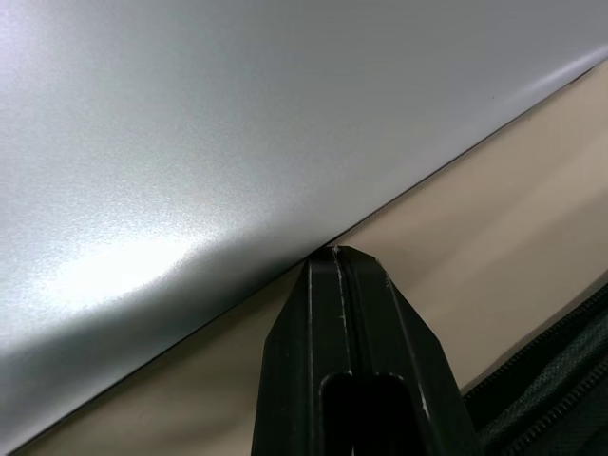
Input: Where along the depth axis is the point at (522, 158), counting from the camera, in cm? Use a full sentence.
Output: The camera is separated from the point at (522, 158) by 11.1 cm.
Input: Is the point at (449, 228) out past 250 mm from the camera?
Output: No.
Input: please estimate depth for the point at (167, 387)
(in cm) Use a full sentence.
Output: Relative to the camera, the point at (167, 387) sits at a depth of 8.3 cm.
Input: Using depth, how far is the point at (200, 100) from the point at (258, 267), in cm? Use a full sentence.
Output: Between the point at (200, 100) and the point at (258, 267), the distance is 3.9 cm.
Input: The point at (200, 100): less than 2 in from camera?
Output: No.
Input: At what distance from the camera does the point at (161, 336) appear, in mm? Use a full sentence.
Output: The depth of the point at (161, 336) is 79 mm.
